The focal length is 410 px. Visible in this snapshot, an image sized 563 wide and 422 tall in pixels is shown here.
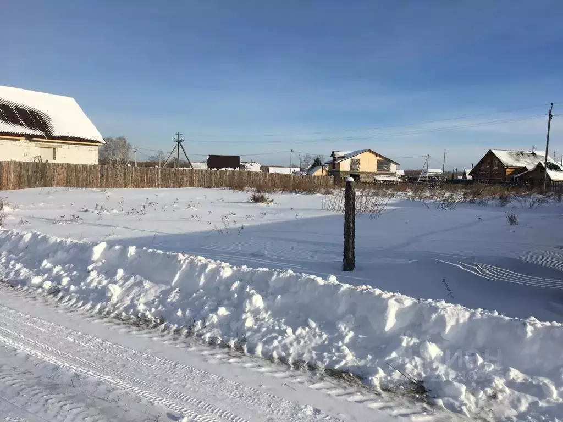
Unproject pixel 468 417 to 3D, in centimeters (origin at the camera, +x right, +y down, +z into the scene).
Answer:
(143, 158, 313)

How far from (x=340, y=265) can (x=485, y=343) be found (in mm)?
3530

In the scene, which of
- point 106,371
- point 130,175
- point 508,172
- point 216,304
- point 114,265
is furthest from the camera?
point 508,172

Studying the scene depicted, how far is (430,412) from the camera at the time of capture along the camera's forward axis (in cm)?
320

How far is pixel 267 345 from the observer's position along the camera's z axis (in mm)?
4215

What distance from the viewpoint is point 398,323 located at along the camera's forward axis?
4.25m

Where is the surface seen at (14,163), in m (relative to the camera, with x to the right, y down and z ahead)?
(-15.51, -2.76, 23.83)

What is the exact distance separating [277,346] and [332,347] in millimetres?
558

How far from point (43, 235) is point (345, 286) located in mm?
6410

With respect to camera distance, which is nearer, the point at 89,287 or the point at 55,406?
the point at 55,406

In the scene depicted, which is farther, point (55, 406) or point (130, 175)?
point (130, 175)

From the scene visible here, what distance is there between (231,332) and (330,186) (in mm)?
34466

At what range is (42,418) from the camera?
295cm

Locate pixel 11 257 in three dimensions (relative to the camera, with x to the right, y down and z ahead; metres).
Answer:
(-5.00, 0.87, 7.59)

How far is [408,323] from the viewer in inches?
166

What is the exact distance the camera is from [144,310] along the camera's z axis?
5.21m

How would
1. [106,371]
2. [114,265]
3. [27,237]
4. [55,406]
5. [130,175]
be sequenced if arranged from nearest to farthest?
[55,406] < [106,371] < [114,265] < [27,237] < [130,175]

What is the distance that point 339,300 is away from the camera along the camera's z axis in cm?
471

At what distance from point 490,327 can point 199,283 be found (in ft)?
11.7

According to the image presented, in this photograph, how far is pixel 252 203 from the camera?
64.1 feet

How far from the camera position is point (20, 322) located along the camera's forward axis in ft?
15.7

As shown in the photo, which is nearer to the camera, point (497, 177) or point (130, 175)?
point (130, 175)

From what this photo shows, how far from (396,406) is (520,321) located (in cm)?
157
